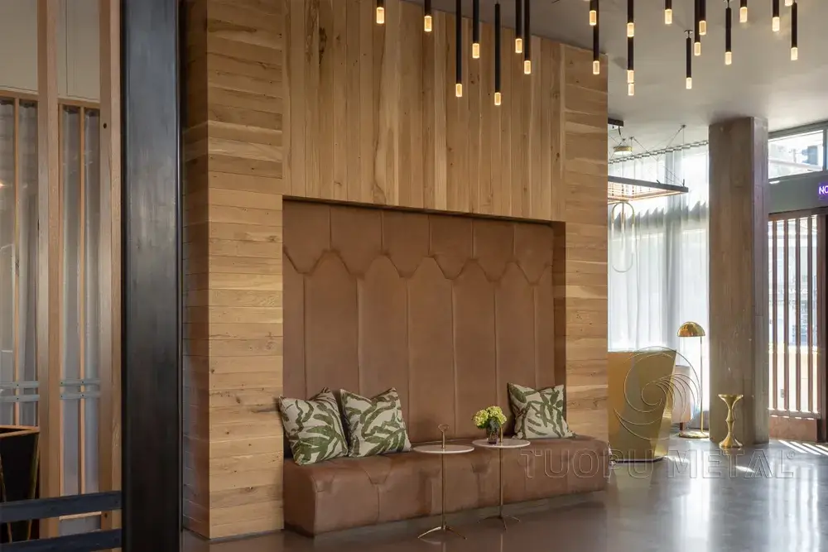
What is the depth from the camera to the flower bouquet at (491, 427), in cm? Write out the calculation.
Edge pixels: (476, 411), (497, 443)
True span across the view ≈ 24.9 cm
Span in pixels = √((497 − 476)² + (443 − 411)²) = 38 px
Focal length ≈ 840 px
Distance from the camera = focal length × true span ÷ span in pixels = 840 × 24.9 ÷ 38 = 550.4 cm
